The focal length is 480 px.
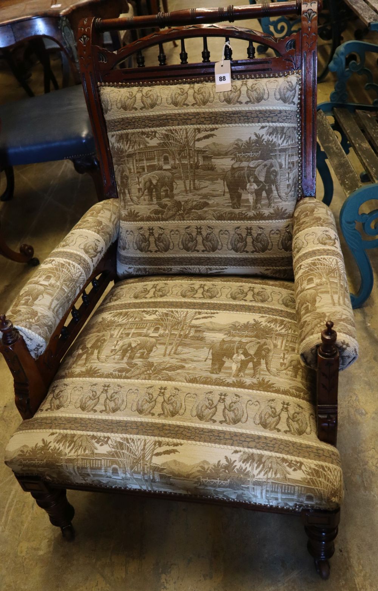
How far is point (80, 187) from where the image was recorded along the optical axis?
2.84 m

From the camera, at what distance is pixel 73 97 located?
7.36 ft

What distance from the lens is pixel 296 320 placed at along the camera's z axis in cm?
116

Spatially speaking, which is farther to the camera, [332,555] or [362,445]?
[362,445]

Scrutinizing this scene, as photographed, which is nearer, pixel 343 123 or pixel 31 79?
pixel 343 123

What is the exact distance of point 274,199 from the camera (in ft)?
4.06

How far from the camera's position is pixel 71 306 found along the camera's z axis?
1.18m

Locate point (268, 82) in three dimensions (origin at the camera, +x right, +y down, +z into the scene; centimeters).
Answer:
(19, -51, 115)

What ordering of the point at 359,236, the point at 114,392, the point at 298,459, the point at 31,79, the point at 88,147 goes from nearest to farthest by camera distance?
the point at 298,459 → the point at 114,392 → the point at 359,236 → the point at 88,147 → the point at 31,79

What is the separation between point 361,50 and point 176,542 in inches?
81.1

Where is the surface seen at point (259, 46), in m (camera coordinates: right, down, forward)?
(0.60, -2.10, 4.05)

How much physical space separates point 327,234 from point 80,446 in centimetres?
72

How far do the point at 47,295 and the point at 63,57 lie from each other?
2273 mm

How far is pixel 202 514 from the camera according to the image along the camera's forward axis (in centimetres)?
129

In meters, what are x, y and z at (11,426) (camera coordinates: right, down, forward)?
(-0.58, 0.43, 1.58)

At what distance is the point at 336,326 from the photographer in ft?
2.86

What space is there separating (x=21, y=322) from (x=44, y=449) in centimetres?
27

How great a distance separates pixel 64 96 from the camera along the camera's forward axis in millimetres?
2273

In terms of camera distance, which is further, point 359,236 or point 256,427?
point 359,236

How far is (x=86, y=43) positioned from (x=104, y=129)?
213mm

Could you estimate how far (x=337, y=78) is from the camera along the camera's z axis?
210cm

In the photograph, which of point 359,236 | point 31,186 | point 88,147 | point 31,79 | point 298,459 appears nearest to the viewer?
point 298,459

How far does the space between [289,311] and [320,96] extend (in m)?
2.43
